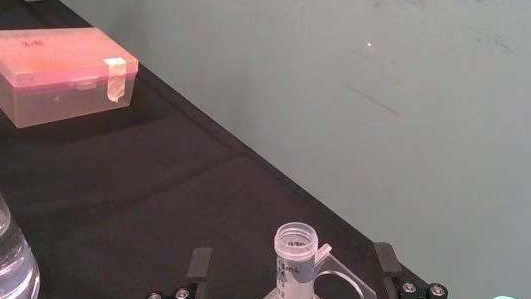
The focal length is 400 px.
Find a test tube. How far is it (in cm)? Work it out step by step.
Pixel: (295, 239)
Edge pixels: (277, 280), (313, 280)
Span in pixels = 313 − 277 = 36 px
Real span ≈ 1.6 cm
Distance = focal length × real span / span in pixels = 400 × 1.6 / 36 = 17.8 cm
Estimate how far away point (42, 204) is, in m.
0.285
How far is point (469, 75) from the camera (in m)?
0.599
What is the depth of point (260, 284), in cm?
28.8
